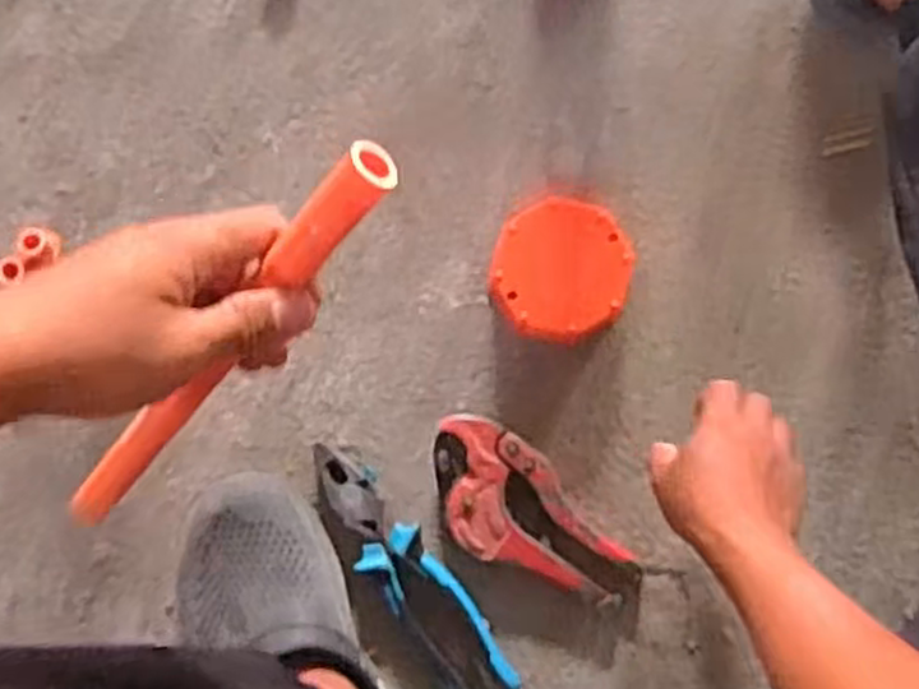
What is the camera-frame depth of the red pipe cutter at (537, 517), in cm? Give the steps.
Opposite edges: (445, 417), (609, 599)
Actual size parallel to the image plane ≈ 18.5 cm
Apparent size = √((609 − 445)² + (599 − 417)²) = 245 px
Focal length ≈ 980 px
Distance = focal length × actual size / apparent size = 980 × 18.5 / 245 = 74.0 cm
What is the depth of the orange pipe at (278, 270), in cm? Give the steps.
Opposite edges: (385, 152), (81, 521)
Actual size parallel to the image plane ≈ 21.6 cm
Apparent size = √((385 − 81)² + (521 − 152)²) = 478 px
Distance = focal length × actual size / apparent size = 980 × 21.6 / 478 = 44.3 cm
